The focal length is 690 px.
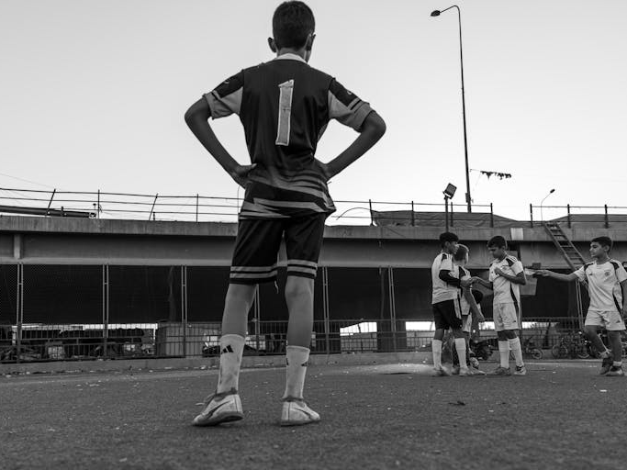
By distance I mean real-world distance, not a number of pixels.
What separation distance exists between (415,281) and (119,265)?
1422 centimetres

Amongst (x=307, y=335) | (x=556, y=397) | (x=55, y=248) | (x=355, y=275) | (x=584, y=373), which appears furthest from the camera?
(x=355, y=275)

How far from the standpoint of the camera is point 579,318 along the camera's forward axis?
26011mm

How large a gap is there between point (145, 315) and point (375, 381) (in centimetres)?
2696

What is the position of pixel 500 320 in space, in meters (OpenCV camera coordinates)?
(2.86, 1.31, 10.82)

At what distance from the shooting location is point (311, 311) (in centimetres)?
383

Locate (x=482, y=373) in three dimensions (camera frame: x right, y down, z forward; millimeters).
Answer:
(2567, 2106, 10760)

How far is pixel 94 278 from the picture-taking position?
26.4m

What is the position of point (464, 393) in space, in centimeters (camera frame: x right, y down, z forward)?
(124, 130, 580)

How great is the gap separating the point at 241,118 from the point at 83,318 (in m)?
34.4

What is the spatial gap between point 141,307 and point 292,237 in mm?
29061

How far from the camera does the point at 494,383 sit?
7.71 m

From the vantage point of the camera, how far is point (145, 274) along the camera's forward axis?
25510mm

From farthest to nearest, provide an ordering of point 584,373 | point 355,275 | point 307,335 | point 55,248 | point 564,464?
1. point 355,275
2. point 55,248
3. point 584,373
4. point 307,335
5. point 564,464

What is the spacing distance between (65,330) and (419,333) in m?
12.9

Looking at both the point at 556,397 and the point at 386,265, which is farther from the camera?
the point at 386,265

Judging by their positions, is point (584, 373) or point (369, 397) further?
point (584, 373)

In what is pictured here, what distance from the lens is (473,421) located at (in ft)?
11.5

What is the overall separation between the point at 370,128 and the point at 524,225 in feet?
96.3

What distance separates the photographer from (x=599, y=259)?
10.5 metres

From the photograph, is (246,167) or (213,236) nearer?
(246,167)

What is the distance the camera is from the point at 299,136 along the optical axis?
3.83m

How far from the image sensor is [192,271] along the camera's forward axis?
90.7 feet
